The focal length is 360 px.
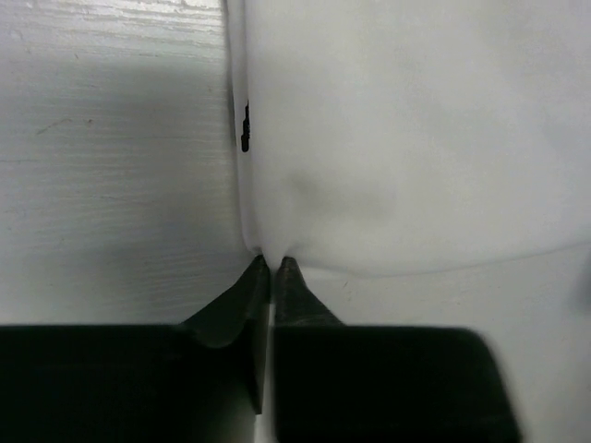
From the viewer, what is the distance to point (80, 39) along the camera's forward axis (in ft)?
0.34

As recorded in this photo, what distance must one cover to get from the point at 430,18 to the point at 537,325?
0.21 meters

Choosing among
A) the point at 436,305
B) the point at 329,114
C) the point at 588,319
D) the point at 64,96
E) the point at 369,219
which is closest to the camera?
the point at 64,96

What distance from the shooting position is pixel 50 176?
0.12 meters

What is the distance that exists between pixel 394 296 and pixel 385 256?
1.14 inches

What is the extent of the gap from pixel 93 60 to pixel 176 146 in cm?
3.4

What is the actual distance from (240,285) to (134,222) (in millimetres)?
50

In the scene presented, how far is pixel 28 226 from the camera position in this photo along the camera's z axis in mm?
119

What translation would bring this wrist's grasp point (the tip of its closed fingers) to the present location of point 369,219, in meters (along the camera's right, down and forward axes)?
(0.040, -0.019, 0.005)

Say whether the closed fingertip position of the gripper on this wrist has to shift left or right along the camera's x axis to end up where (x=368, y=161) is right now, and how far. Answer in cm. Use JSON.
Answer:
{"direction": "right", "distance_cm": 3.7}

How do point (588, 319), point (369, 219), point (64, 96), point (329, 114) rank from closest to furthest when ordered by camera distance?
point (64, 96) < point (329, 114) < point (369, 219) < point (588, 319)

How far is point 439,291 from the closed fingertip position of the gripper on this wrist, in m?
0.10

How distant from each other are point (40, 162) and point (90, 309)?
57mm

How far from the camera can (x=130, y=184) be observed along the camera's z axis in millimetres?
124

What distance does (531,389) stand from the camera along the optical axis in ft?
0.87

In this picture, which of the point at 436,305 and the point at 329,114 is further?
the point at 436,305

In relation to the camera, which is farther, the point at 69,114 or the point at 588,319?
the point at 588,319

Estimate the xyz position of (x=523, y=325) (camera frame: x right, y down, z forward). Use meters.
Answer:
(0.150, 0.064, 0.230)

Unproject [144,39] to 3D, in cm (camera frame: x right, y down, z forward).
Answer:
(-4.4, -5.6, 10.9)

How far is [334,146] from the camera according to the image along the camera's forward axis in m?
0.14

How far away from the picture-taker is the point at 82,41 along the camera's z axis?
0.342ft

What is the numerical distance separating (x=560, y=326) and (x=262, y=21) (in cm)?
26.9

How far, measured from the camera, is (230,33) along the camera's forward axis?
0.372ft

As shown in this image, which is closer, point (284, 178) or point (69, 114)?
point (69, 114)

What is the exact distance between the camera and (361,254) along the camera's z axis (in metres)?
0.16

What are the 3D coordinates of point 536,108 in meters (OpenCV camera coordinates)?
(0.108, -0.051, 0.156)

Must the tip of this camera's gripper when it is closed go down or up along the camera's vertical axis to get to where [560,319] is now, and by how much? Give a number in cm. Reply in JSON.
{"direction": "down", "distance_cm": 4.7}
